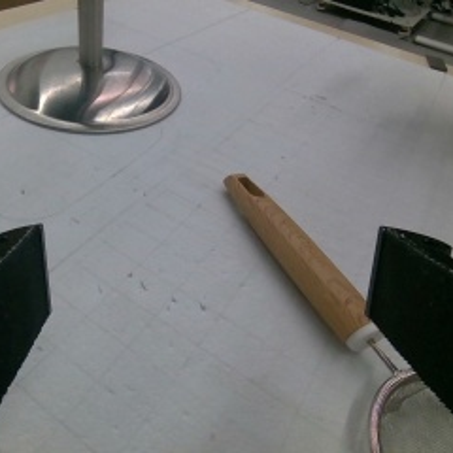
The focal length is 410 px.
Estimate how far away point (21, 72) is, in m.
0.330
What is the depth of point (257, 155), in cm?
29.8
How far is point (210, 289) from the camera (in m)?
0.206
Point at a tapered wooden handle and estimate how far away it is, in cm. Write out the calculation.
Pixel: (319, 278)
Edge pixels: (285, 270), (314, 246)
Apparent span = √((314 - 285)² + (270 - 246)²) = 38 px
Actual span ≈ 1.9 cm
Distance from the camera = focal length · actual span / apparent span = 410 · 1.9 / 38 = 20.5 cm
